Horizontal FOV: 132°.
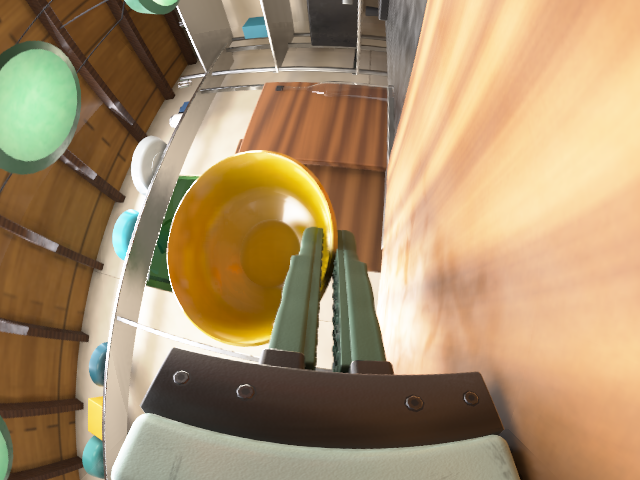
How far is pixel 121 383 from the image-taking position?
4.275ft

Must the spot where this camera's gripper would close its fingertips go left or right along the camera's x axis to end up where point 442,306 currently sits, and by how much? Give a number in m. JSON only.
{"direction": "right", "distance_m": 0.050}

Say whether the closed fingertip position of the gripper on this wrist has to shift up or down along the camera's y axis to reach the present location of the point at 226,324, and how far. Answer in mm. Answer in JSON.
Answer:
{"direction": "down", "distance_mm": 54}

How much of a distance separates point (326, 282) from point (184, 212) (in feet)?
0.373

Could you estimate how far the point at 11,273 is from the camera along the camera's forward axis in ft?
3.166

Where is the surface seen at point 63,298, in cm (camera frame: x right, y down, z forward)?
(-192.5, 43.9, 143.0)

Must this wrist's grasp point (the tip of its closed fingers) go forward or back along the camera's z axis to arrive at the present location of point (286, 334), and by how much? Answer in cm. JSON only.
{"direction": "back", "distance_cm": 8.6}

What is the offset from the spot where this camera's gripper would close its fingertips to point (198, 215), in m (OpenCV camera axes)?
(-0.093, -0.019, 0.021)

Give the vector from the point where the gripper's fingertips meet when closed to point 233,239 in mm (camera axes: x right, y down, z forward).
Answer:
(-71, -1, 38)

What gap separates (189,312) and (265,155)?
0.361 ft

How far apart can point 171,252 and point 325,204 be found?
0.112 m

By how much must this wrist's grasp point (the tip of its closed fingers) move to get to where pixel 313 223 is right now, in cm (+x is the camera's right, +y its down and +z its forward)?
(-0.9, -1.2, 1.7)

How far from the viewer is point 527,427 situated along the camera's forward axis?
40 millimetres

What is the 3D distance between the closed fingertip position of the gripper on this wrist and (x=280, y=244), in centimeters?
4.5

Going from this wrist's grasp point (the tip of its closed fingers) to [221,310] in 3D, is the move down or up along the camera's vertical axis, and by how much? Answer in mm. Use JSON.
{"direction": "down", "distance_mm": 48}

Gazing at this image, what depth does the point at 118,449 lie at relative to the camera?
113.2 cm

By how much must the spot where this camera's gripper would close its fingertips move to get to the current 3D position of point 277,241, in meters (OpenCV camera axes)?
(-0.036, 0.000, 0.031)

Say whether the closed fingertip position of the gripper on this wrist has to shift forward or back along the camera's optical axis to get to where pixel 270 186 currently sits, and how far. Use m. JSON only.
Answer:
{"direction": "forward", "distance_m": 0.025}

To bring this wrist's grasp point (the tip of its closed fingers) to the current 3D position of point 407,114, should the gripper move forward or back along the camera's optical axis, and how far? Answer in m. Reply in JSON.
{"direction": "forward", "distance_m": 0.080}

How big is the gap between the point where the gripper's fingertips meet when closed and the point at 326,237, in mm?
6
